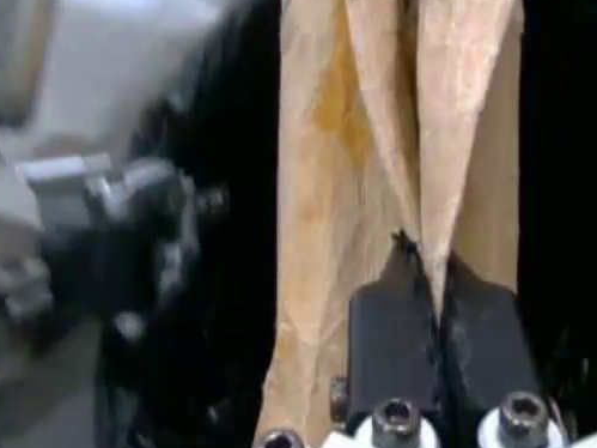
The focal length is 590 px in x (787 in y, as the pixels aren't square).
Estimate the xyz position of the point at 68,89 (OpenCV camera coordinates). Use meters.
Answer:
(-0.187, -0.082, 0.512)

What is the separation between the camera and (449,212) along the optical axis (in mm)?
112

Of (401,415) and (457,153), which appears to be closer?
(401,415)

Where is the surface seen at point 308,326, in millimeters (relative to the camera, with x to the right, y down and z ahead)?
(3, 19, 145)

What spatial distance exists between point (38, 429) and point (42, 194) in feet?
1.726

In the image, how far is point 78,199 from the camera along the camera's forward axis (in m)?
0.215

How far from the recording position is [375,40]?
13.5cm

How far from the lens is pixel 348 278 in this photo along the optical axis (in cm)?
14.1

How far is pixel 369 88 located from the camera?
13.2 centimetres

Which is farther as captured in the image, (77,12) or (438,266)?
(77,12)

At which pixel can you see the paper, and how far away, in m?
(370, 80), 0.133 m

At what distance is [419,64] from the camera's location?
12.1cm

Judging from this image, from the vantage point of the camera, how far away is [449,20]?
12.0 centimetres

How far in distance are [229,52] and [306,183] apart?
0.430 ft

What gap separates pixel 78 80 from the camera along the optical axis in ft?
1.686

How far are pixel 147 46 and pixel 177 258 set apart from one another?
319 millimetres

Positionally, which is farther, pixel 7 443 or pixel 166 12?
pixel 7 443
